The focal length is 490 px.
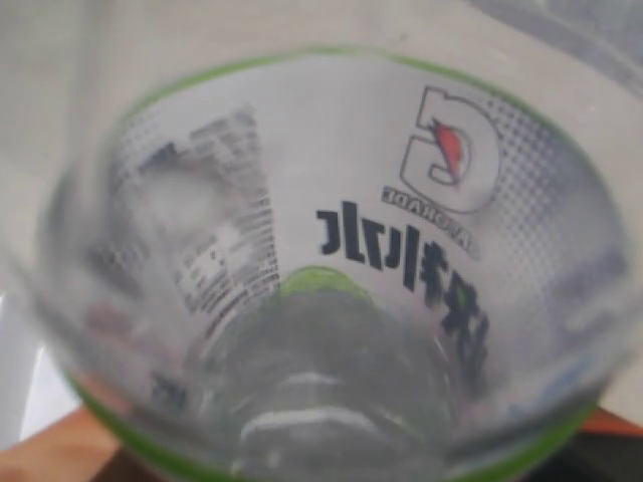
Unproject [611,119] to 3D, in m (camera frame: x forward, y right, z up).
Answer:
(0.358, 0.208, 0.072)

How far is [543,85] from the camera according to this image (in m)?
0.386

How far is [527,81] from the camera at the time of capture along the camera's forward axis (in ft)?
1.275

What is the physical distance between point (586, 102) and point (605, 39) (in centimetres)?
10.0

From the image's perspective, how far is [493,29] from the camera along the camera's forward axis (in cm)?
44.0

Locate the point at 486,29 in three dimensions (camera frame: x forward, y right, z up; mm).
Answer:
(439, 146, 168)

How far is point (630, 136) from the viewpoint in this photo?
1.136 ft

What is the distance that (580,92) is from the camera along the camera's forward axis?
1.252 ft

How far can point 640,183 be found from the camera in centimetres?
31.2

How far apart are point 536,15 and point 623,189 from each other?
0.222 metres

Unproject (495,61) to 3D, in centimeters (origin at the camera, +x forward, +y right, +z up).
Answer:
(40.4, 14.2, 12.9)

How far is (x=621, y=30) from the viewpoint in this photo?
1.372ft

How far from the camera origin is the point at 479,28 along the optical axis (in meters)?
0.439

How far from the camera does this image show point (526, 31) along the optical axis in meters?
0.442
